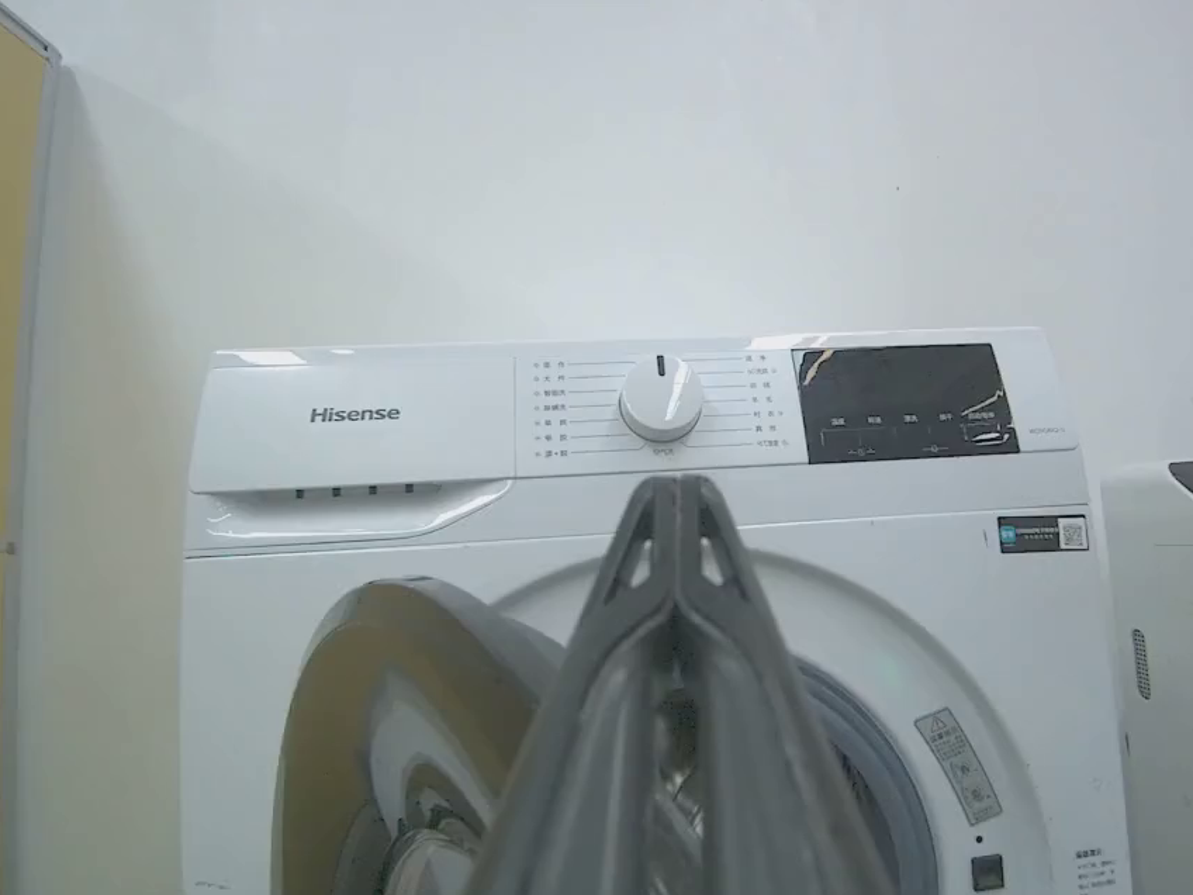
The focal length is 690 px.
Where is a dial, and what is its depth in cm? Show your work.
Position in the image: (660, 398)
Opposite edges: (624, 380), (699, 418)
Size in pixels = √((699 - 624)² + (418 - 380)²) = 84 px
Physical size ≈ 5.7 cm
Depth = focal length · physical size / size in pixels = 690 · 5.7 / 84 = 46.8 cm
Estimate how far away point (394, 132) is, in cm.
92.0
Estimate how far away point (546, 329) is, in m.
0.91
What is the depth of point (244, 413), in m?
0.46
